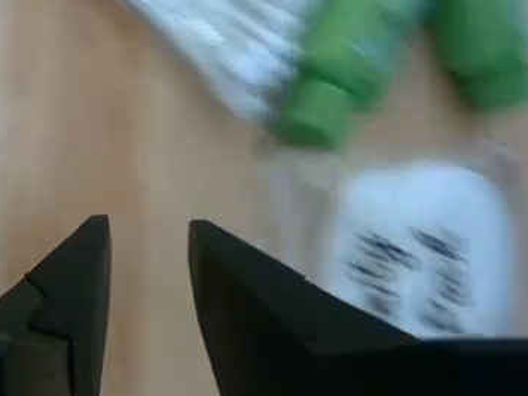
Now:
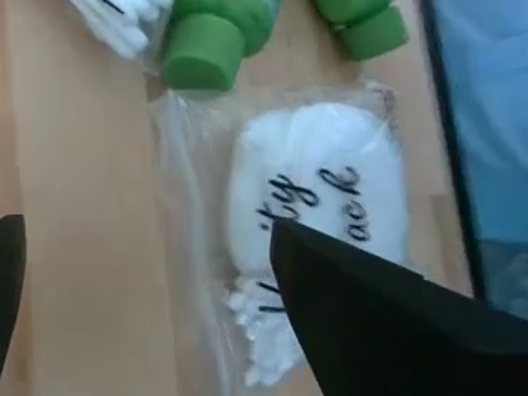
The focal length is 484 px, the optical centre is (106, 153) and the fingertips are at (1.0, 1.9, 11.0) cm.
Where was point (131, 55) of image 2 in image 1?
[246, 118]
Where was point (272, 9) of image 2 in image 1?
[384, 75]
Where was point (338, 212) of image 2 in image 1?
[434, 273]
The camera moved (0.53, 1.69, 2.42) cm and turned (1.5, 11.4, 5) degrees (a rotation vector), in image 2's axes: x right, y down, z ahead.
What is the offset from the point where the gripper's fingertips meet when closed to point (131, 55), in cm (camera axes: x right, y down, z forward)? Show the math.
In image 1: (246, 118)
Lens distortion: small
Without the rotation = (246, 118) rotated by (-1.5, -11.4, -5) degrees = (143, 124)
Parallax in y = 124 − 55 = 69 px
Pixels from centre = 124 − 153 = -29 px
Depth = (focal length × move down − pixels from centre × move ahead) ÷ parallax = (484 × 1.69 − (-29) × 2.42) ÷ 69 = (817.96 − (-70.18)) ÷ 69 = 888.14 ÷ 69 = 12.9 cm
Right of the camera = (x − centre x) × depth ÷ focal length = (131 − 106) × 12.9 ÷ 484 = 0.7 cm
Down from the camera = (y − centre y) × depth ÷ focal length = (55 − 153) × 12.9 ÷ 484 = -2.6 cm
Offset = (right, down, depth) − fingertips = (0.7, -2.6, 12.9) − (1.0, 1.9, 11.0) = (-0.3, -4.5, 1.9) cm
Between the fingers? no
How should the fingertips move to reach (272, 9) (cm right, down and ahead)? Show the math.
In image 1: (384, 75)
Lens distortion: small
Without the rotation = (384, 75) rotated by (-1.5, -11.4, -5) degrees = (261, 76)
Parallax in y = 76 − 9 = 67 px
Pixels from centre = 76 − 153 = -77 px
Depth = (focal length × move down − pixels from centre × move ahead) ÷ parallax = (484 × 1.69 − (-77) × 2.42) ÷ 67 = (817.96 − (-186.34)) ÷ 67 = 1004.3 ÷ 67 = 15.0 cm
Right of the camera = (x − centre x) × depth ÷ focal length = (272 − 106) × 15.0 ÷ 484 = 5.1 cm
Down from the camera = (y − centre y) × depth ÷ focal length = (9 − 153) × 15.0 ÷ 484 = -4.5 cm
Offset = (right, down, depth) − fingertips = (5.1, -4.5, 15.0) − (1.0, 1.9, 11.0) = (4.1, -6.4, 4.0) cm
Between the fingers? no
